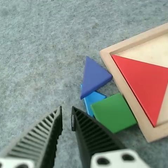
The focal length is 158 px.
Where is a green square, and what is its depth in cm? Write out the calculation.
Pixel: (113, 112)
Edge pixels: (106, 97), (120, 130)
Size in pixels = sqrt((120 - 106)**2 + (130 - 97)**2) = 36 px
True size ~ 3.6 cm
Distance = focal length * true size / size in pixels = 158 * 3.6 / 36 = 15.8 cm
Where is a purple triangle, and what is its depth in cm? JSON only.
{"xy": [94, 75], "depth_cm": 19.2}
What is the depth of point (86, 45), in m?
0.23
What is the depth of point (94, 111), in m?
0.17
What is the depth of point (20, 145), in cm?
8.7
